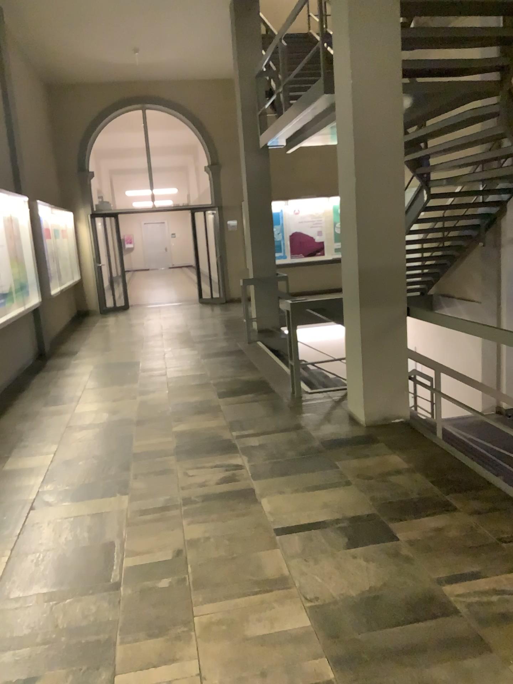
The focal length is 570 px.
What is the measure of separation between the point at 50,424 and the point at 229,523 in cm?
248

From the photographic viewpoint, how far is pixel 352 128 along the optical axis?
4.02 meters

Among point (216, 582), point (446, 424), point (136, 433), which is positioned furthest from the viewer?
point (136, 433)

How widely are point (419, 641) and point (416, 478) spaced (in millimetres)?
1396

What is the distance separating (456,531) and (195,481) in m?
1.57

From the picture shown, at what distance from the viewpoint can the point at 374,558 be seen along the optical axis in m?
2.63

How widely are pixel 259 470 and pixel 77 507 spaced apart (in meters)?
1.12

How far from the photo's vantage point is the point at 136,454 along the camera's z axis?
4102 mm

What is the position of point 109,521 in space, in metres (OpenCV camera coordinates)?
(-0.80, 1.02, 3.15)

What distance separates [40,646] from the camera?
7.29 ft

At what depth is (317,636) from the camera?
216 cm

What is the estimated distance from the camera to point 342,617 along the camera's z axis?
88.7 inches

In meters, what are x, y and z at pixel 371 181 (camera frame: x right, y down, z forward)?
(0.83, -1.10, 4.12)

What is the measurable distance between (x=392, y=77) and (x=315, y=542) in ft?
10.2

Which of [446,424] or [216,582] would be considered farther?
[446,424]

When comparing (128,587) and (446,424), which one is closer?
(128,587)

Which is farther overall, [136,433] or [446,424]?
[136,433]

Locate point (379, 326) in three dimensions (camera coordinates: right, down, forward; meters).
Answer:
(0.93, -0.06, 4.32)

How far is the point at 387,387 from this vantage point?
4.37 metres

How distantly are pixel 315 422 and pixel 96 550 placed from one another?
206cm

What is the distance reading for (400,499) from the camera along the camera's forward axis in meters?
3.17

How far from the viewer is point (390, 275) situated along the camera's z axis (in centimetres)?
421

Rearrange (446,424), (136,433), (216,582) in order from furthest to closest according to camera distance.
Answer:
(136,433)
(446,424)
(216,582)
